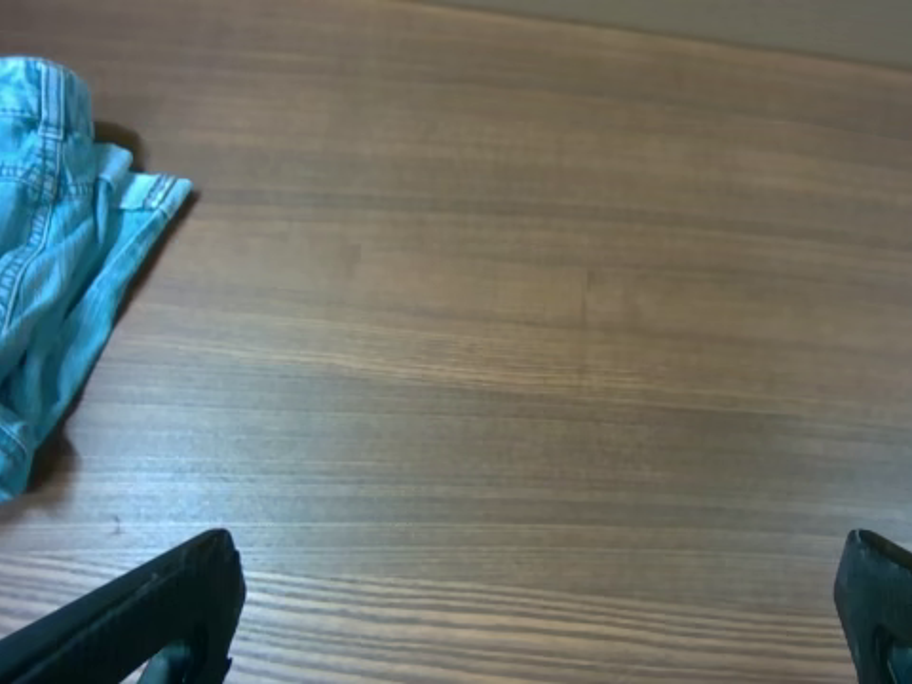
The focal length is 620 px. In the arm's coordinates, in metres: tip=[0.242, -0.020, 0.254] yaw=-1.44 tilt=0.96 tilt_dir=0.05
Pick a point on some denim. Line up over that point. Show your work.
Denim: pixel (52, 219)
Spot straight below the gripper: (484, 642)
Offset right in the picture ≈ -0.285 m
Offset up in the picture ≈ 0.233 m
Picture right, in the arm's axes = (cos(yaw), sin(yaw)) = (cos(-1.44), sin(-1.44)) = (0.130, -0.991)
Picture up, in the arm's axes = (-sin(yaw), cos(yaw)) = (0.991, 0.130)
Move = offset right × picture right + offset up × picture up = -0.285 × (0.130, -0.991) + 0.233 × (0.991, 0.130) = (0.194, 0.313) m
Target = tip + move = (0.242, -0.020) + (0.194, 0.313) = (0.436, 0.293) m
Length of the move = √(0.194² + 0.313²) = 0.368 m
Lined up already (within 0.02 m)? 0.368 ≥ 0.02, so no
